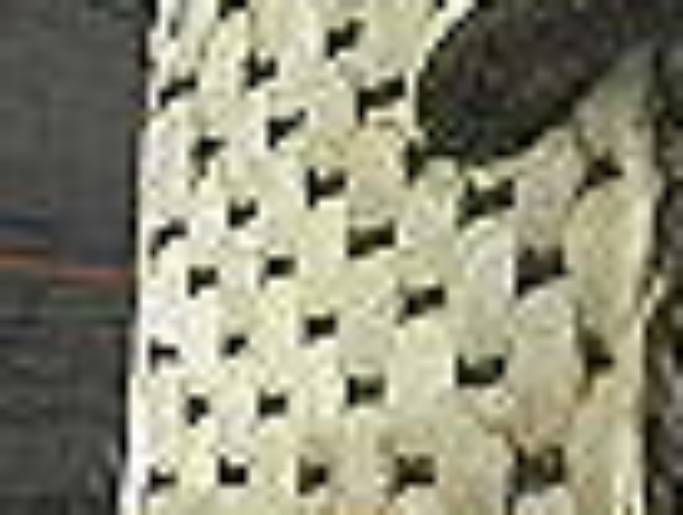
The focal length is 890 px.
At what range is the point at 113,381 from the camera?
106.6cm

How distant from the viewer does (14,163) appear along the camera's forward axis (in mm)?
1048

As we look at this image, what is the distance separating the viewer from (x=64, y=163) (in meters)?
1.088

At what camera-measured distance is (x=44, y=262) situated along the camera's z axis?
3.436 feet

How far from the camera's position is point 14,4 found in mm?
1088

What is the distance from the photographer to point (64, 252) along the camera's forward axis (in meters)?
1.065

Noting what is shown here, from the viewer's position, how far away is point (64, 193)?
3.545 feet

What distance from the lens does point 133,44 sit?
1180mm
